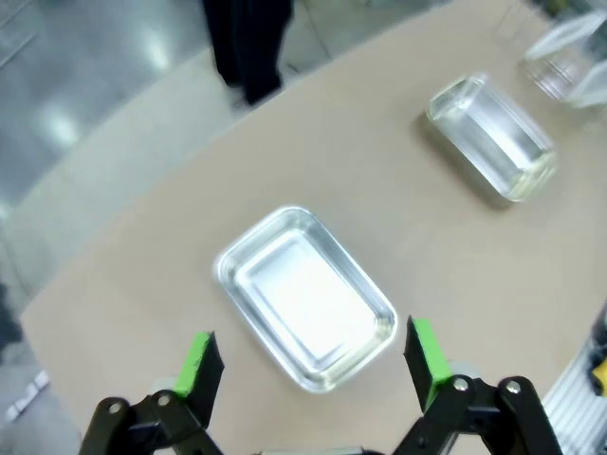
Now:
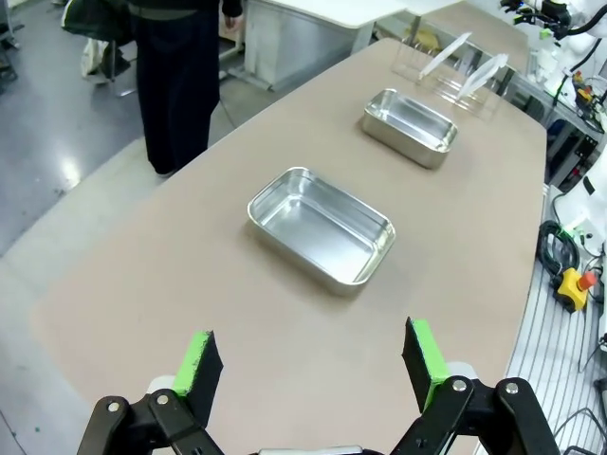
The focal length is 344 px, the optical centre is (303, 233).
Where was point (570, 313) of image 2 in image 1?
[595, 396]
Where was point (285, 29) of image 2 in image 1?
out of view
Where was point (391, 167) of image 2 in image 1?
[443, 199]
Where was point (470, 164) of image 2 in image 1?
[554, 208]
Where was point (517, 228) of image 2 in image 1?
[573, 316]
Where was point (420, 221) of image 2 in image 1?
[451, 291]
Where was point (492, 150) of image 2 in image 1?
[589, 188]
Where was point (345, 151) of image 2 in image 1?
[388, 164]
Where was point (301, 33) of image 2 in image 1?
out of view
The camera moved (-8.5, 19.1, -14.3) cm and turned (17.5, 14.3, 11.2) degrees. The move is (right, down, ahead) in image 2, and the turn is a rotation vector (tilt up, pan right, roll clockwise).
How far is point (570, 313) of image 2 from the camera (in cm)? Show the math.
Same point in image 1: (595, 396)
Lens distortion: too large to triangulate
Estimated depth ≈ 65.2 cm
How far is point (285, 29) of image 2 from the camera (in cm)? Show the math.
Same point in image 1: out of view, so can't triangulate
Estimated depth ≈ 195.6 cm
